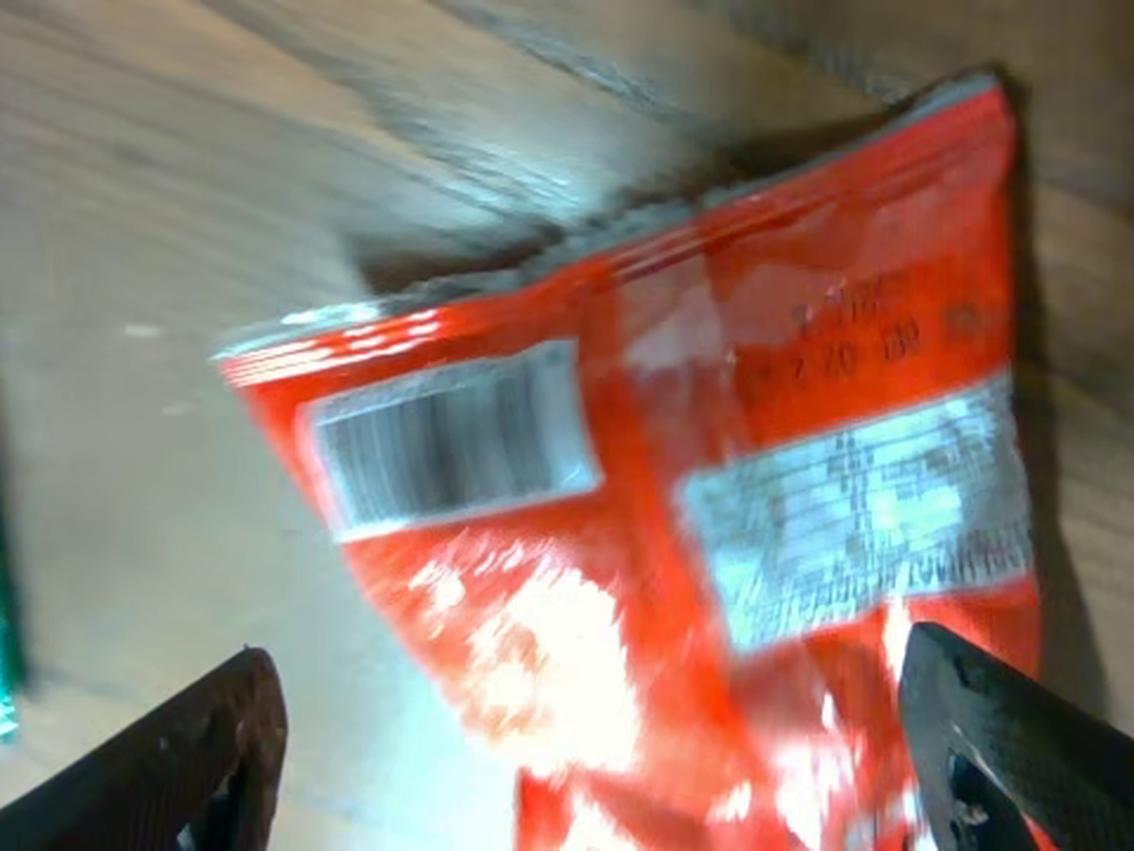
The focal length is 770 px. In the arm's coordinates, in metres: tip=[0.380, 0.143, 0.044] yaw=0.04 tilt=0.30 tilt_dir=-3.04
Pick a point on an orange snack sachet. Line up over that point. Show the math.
Orange snack sachet: pixel (655, 459)
Going straight down, the gripper lands at: (633, 552)
Offset right in the picture ≈ 0.003 m
Offset up in the picture ≈ 0.017 m
Picture right, in the arm's axes = (cos(yaw), sin(yaw)) = (cos(0.04), sin(0.04)) = (0.999, 0.040)
Picture up, in the arm's axes = (-sin(yaw), cos(yaw)) = (-0.040, 0.999)
Move = offset right × picture right + offset up × picture up = 0.003 × (0.999, 0.040) + 0.017 × (-0.040, 0.999) = (0.002, 0.017) m
Goal = tip + move = (0.380, 0.143) + (0.002, 0.017) = (0.382, 0.160) m
Distance to move = √(0.002² + 0.017²) = 0.017 m
Lined up already (within 0.02 m)? 0.017 < 0.02, so yes
